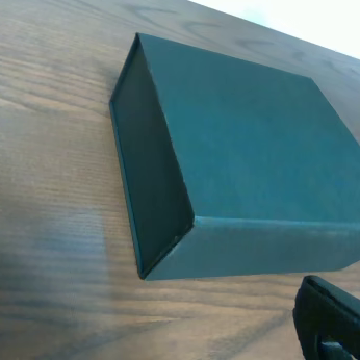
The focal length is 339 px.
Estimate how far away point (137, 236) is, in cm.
24.8
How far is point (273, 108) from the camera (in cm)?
28.3
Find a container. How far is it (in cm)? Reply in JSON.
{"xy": [259, 173], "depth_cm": 22.3}
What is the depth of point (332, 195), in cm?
24.0
